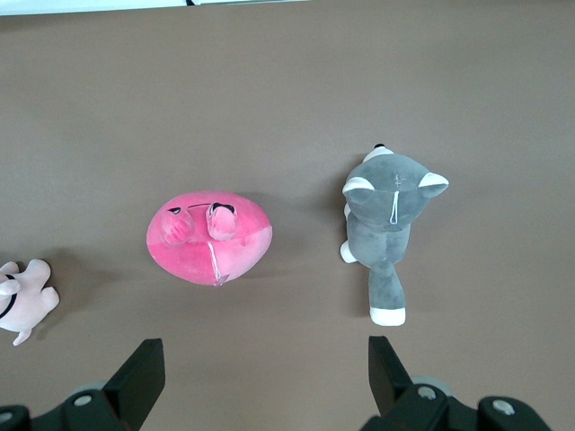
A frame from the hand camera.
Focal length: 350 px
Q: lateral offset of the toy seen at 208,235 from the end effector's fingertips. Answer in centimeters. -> left: 9.4 cm
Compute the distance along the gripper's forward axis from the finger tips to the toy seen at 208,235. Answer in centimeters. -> approximately 30.1 cm
